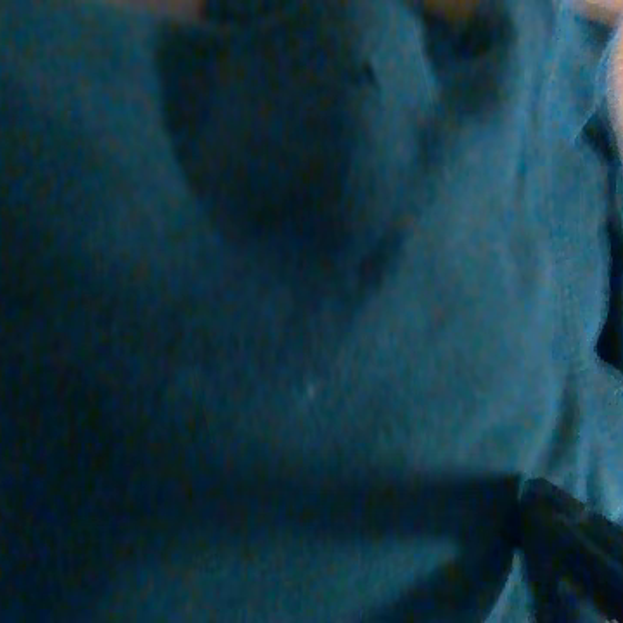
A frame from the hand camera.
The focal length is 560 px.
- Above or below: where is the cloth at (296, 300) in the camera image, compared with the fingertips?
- above
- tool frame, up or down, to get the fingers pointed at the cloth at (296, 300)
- up
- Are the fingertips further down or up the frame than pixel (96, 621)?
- up
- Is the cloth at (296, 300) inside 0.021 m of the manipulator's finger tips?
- no
